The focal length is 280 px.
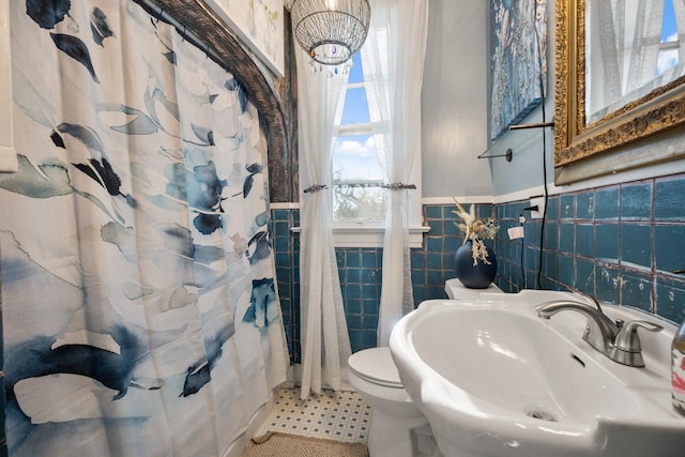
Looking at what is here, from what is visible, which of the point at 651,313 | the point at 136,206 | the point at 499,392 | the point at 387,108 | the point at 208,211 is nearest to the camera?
the point at 651,313

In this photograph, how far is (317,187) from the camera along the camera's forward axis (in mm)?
1774

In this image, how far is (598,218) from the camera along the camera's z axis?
750 millimetres

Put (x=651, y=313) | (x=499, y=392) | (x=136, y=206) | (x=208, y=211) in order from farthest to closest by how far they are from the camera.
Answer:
(x=208, y=211), (x=136, y=206), (x=499, y=392), (x=651, y=313)

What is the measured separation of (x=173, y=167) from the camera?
1.06m

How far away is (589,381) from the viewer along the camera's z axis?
55cm

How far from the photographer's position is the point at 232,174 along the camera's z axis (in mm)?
1470

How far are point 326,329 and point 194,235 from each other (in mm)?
993

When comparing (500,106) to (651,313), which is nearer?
(651,313)

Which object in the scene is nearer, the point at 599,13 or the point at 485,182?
the point at 599,13

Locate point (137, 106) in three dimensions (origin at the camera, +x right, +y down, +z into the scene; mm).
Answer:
(-678, -403, 930)

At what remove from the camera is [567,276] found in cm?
91

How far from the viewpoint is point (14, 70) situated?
652 millimetres

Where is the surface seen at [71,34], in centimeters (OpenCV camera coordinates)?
(-73, -52, 76)

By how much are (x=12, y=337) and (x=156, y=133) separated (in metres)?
0.69

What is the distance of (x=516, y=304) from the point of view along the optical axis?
2.99 ft

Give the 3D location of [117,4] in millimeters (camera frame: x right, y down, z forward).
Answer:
(-708, -703, 883)

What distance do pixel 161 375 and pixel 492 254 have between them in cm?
147

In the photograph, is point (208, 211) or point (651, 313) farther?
point (208, 211)

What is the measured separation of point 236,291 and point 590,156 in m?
1.50

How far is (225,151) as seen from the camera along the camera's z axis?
142 cm

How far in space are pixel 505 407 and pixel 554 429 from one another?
0.40 m

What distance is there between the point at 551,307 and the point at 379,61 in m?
1.63
